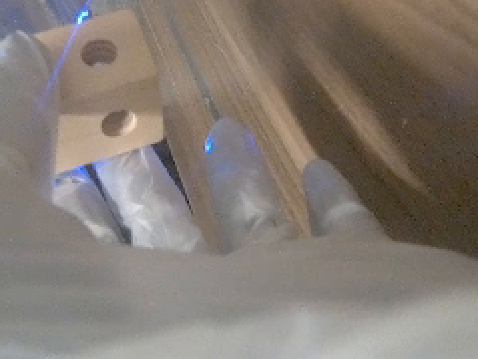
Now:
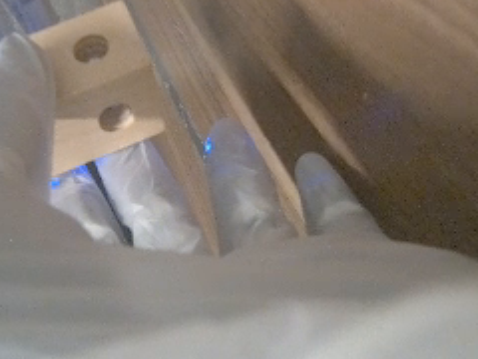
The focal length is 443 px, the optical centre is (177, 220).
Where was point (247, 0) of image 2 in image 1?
[288, 24]
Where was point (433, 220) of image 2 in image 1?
[472, 245]
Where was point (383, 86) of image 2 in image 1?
[422, 113]
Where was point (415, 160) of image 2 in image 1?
[453, 186]
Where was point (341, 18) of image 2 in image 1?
[381, 46]
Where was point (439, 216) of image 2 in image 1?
out of view
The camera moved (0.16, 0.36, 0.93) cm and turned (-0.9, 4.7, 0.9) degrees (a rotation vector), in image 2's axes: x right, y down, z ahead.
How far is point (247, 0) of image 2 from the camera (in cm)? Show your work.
In image 1: (288, 24)
Lens distortion: small, but non-square pixels can throw off triangulation
Depth by eye ≈ 22.4 cm
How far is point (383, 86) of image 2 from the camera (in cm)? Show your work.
In image 1: (422, 113)
Lens distortion: small, but non-square pixels can throw off triangulation
Depth by eye ≈ 14.6 cm
